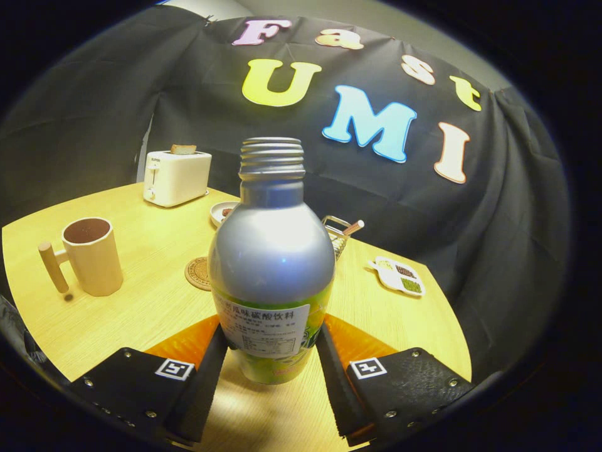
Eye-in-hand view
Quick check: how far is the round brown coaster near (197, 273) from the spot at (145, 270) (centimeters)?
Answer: I get 9.4 centimeters.
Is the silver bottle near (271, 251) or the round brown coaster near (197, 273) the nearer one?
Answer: The silver bottle sits closer.
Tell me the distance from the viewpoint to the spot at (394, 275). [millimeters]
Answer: Estimated at 454 millimeters.
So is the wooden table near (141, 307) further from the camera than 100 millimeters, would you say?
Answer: yes
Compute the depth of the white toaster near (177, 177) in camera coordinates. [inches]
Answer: Its depth is about 19.7 inches.
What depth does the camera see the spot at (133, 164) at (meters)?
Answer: Around 0.801 meters.
